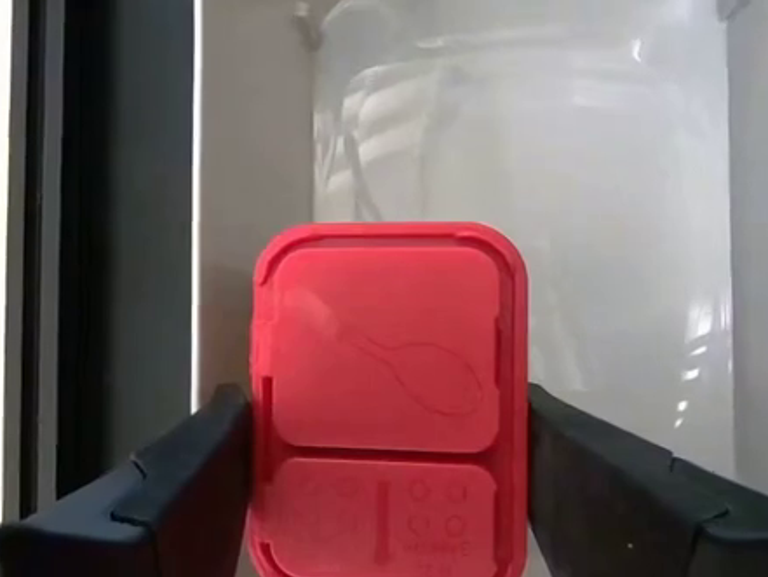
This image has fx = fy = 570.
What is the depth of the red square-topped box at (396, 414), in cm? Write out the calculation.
True size ~ 4.2 cm
Opposite edges: (255, 412), (525, 417)
Size in the image = sqrt((525 - 255)**2 + (417 - 412)**2) = 270 px
Distance from the camera = focal length * true size / size in the image = 570 * 4.2 / 270 = 8.9 cm
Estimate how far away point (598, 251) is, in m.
0.167
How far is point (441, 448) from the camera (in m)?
0.086
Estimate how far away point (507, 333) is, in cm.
8.8
